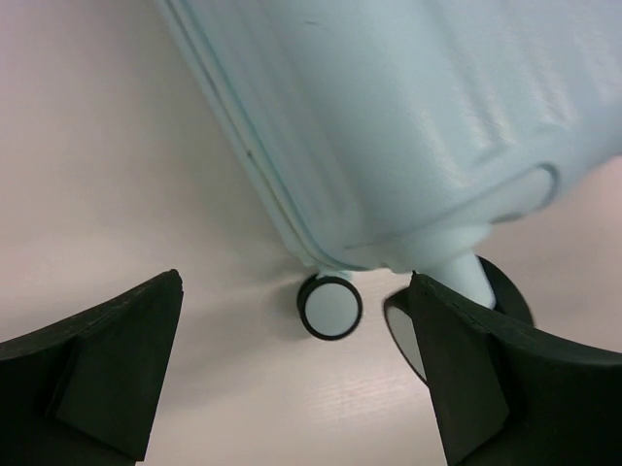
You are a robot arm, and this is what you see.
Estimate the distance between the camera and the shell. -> 14.4 cm
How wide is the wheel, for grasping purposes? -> 5.8 cm
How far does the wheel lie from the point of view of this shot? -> 33.2 cm
